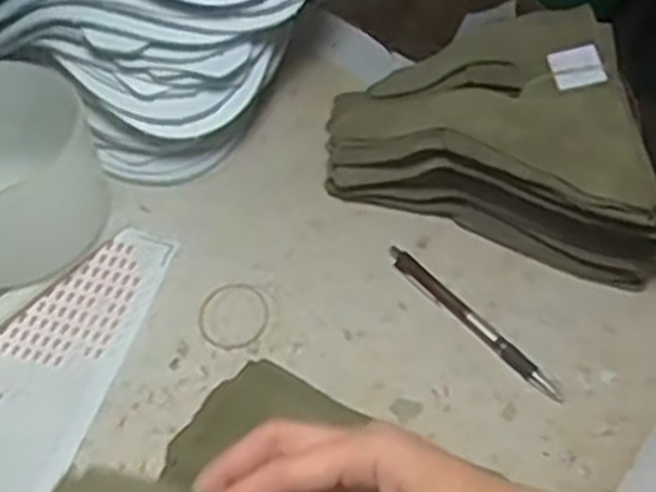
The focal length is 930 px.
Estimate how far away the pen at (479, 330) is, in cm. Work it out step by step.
Edge pixels: (389, 249), (562, 400)
True size across the line of sight ≈ 14.5 cm
Apparent size = sqrt((562 - 389)^2 + (400 - 249)^2) = 230 px
Depth = focal length * true size / apparent size = 930 * 14.5 / 230 = 58.6 cm
